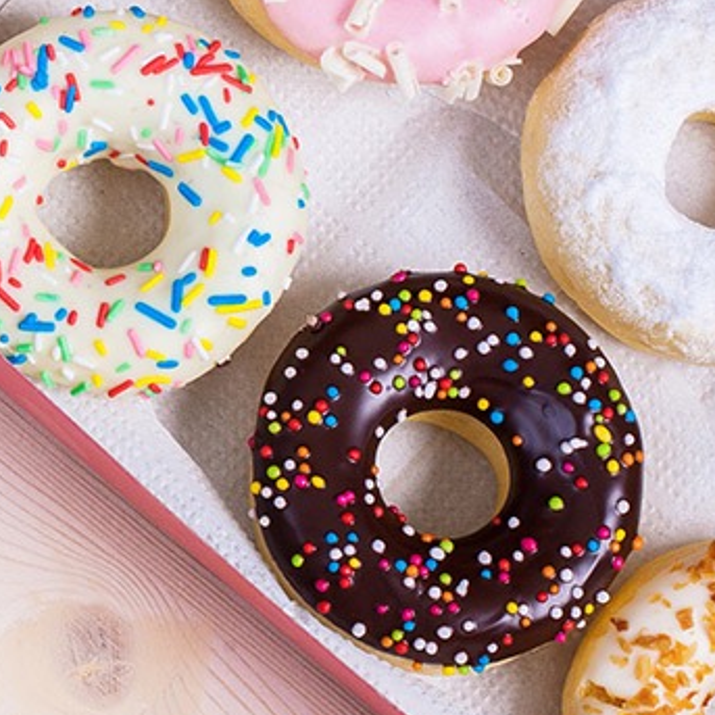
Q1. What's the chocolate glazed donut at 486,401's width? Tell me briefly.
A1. It's about 7.2 centimetres across.

